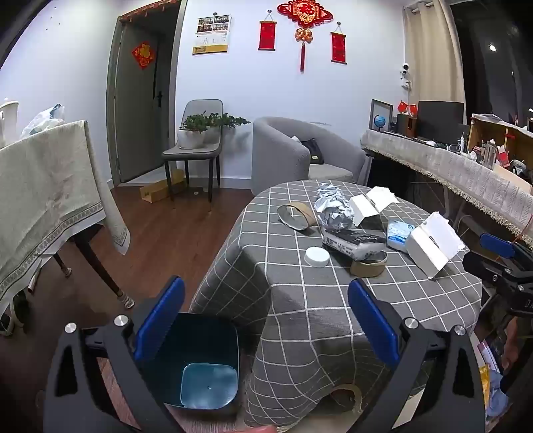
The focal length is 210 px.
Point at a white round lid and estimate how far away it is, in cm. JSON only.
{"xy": [317, 256], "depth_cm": 23.9}
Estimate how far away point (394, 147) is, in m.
1.193
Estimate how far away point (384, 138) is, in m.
1.306
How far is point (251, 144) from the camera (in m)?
1.692
